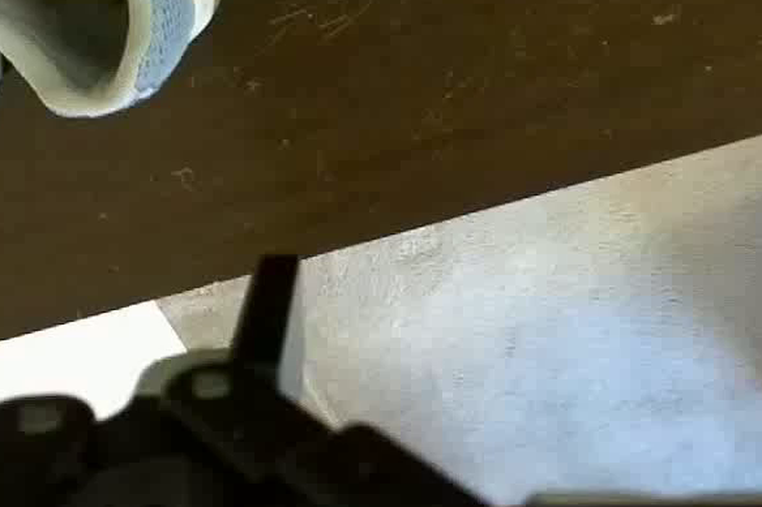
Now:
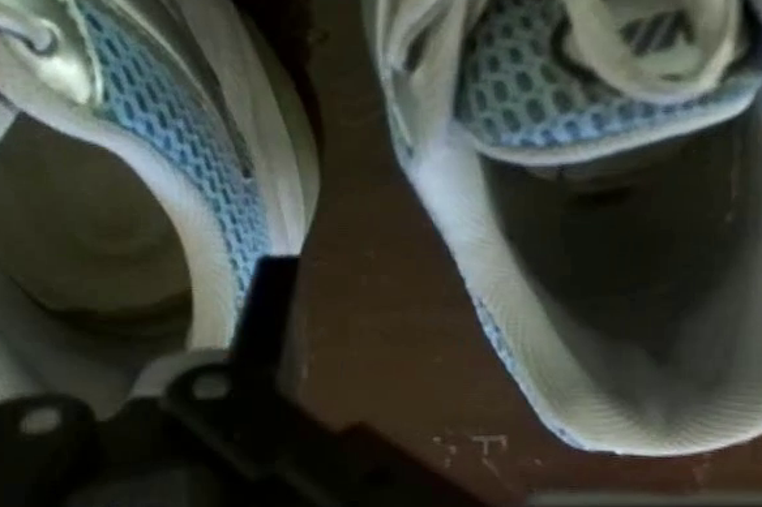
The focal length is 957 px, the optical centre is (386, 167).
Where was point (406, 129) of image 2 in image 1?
out of view
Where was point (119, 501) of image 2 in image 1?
on the gripper
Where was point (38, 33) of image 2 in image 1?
out of view
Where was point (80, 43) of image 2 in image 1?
out of view
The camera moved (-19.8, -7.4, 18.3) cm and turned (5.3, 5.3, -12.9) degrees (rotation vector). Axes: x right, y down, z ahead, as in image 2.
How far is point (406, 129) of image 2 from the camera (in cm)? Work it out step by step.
In image 1: out of view, so can't triangulate
Depth: about 14.9 cm
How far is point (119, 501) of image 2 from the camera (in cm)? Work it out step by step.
In image 1: it moves with the camera, so can't triangulate
Depth: about 11.0 cm
